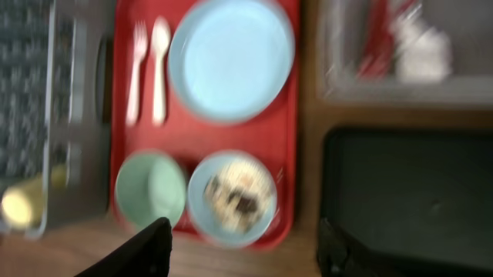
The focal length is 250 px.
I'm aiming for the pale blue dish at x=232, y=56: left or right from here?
left
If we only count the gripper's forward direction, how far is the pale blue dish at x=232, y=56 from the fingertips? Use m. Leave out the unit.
0.307
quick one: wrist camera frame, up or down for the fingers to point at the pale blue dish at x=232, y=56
up
